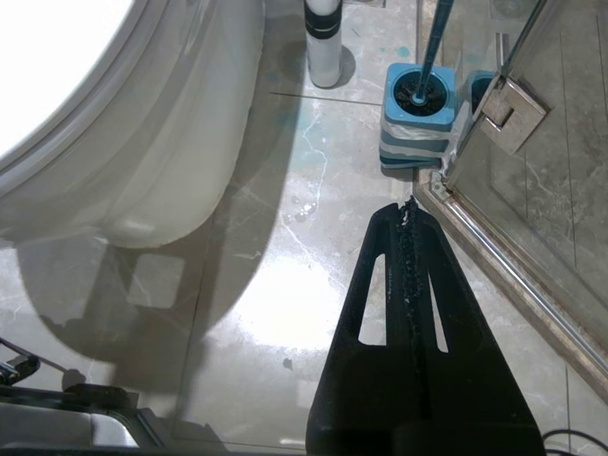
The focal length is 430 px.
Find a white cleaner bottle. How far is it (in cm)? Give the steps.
Position in the image: (327, 35)
Opposite edges: (306, 43), (340, 43)
Apparent size = 340 - 306 = 34 px
True size: about 5.6 cm
Depth = focal length * true size / apparent size = 430 * 5.6 / 34 = 70.8 cm
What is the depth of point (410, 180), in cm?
75.1
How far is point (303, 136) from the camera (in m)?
0.772
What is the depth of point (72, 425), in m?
0.392
